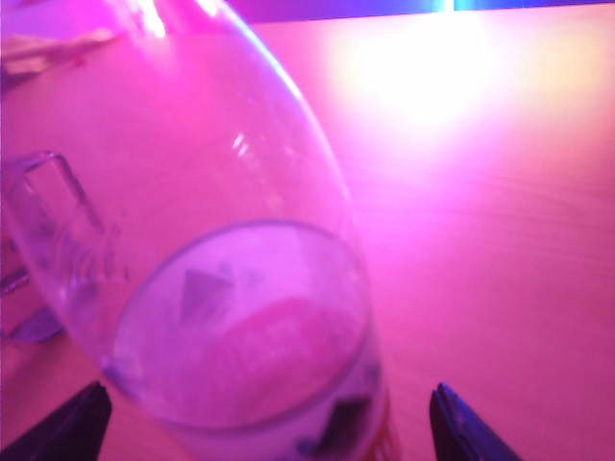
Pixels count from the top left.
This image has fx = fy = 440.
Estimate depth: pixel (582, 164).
Approximately 31 centimeters.
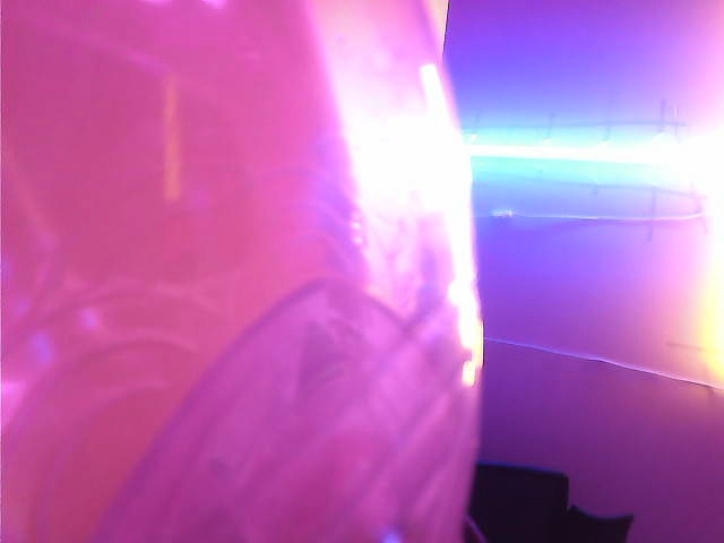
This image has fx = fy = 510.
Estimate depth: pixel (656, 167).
Approximately 151 centimeters.
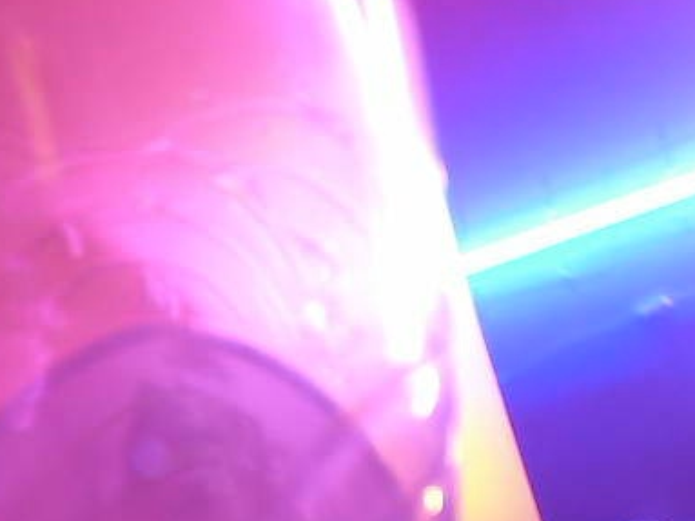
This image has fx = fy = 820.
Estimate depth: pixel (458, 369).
Approximately 56 centimeters.
